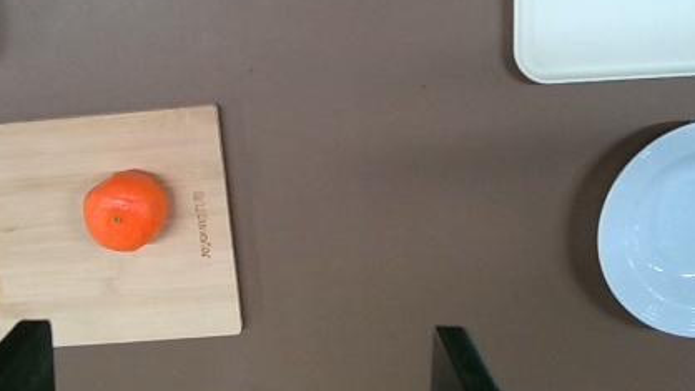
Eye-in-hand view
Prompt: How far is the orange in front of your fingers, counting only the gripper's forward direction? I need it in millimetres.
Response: 414

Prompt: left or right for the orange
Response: left

